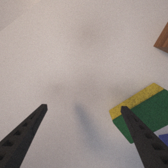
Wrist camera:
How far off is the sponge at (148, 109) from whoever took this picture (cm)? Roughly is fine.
16 centimetres
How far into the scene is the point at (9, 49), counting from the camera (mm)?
165 millimetres
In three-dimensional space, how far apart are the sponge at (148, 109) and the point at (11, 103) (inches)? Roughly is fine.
9 inches
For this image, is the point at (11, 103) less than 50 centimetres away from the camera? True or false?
true
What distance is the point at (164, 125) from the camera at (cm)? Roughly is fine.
17 centimetres
